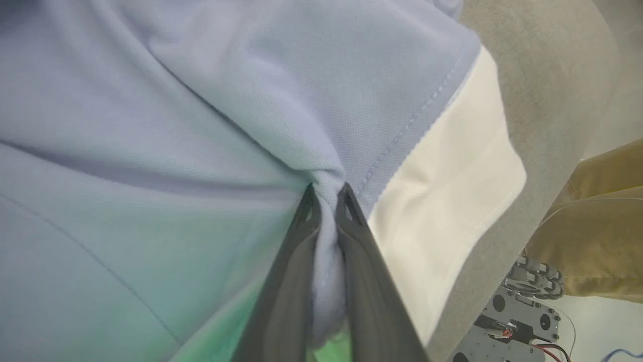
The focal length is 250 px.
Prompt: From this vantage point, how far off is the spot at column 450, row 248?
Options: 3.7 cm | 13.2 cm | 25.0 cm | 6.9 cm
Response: 13.2 cm

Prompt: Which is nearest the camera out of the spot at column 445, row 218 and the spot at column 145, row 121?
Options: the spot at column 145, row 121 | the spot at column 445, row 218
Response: the spot at column 145, row 121

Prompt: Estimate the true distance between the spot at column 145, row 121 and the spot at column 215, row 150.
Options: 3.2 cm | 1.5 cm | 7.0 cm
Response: 3.2 cm

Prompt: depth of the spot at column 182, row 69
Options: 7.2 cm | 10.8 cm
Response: 10.8 cm

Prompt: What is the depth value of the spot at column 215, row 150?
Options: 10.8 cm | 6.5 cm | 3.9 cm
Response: 10.8 cm

